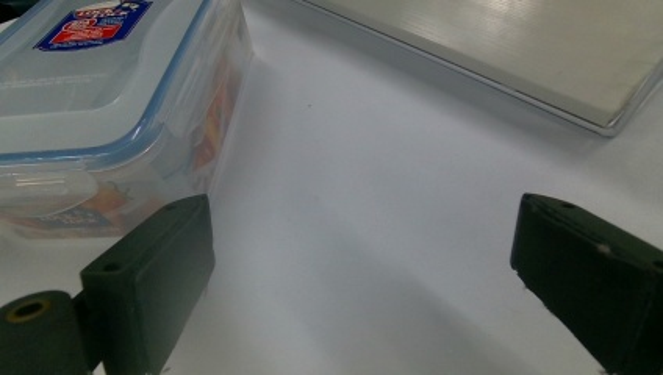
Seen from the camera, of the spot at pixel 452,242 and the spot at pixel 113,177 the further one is the spot at pixel 452,242.
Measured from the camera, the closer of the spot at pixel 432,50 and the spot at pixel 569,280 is the spot at pixel 569,280.
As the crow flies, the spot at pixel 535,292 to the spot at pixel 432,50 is 19 centimetres.
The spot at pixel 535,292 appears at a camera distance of 9 centimetres.
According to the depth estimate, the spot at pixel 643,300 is 6 centimetres from the camera.
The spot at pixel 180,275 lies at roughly 7 centimetres from the camera.
